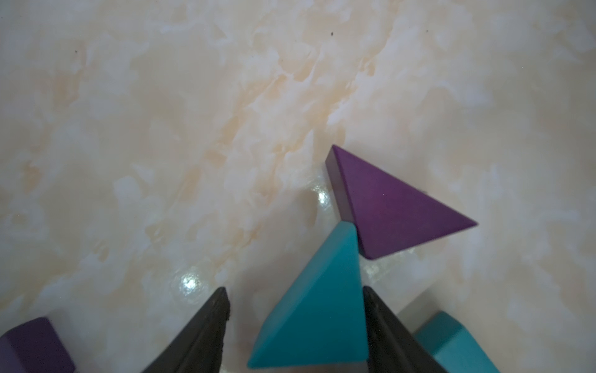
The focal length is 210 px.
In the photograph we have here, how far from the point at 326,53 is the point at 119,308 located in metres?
0.161

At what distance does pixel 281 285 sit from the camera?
101mm

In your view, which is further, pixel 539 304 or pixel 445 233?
pixel 539 304

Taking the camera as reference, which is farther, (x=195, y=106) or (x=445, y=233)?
(x=195, y=106)

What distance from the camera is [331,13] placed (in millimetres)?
116

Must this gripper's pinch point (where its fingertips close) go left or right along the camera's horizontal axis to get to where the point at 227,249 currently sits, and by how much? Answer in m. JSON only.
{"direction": "left", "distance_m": 0.034}

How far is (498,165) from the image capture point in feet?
0.337

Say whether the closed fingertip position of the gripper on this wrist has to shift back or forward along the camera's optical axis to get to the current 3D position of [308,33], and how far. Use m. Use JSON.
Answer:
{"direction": "forward", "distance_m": 0.020}

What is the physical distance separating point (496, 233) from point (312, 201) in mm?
88

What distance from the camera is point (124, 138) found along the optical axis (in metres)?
0.112

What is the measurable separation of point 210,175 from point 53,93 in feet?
0.335

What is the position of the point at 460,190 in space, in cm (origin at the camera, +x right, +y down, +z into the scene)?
(8.1, 0.4, 10.2)

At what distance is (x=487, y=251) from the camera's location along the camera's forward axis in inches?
3.88

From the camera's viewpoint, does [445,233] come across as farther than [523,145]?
No

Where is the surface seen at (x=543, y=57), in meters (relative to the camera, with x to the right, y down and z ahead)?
(0.129, -0.060, 0.108)

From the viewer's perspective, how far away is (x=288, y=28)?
0.116 metres

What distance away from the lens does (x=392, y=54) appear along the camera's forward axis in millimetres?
112

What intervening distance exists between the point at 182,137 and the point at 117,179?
1.55 inches

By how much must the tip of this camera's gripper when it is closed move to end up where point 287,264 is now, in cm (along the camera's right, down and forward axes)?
(-0.4, -1.3, 0.6)

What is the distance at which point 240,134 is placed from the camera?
0.110m

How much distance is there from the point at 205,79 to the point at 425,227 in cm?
12.3

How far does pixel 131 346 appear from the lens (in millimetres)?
100

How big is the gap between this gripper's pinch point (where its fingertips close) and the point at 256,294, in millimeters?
19

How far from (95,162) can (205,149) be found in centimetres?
5.9

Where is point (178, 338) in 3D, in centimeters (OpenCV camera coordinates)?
(-3.7, 4.7, 6.7)
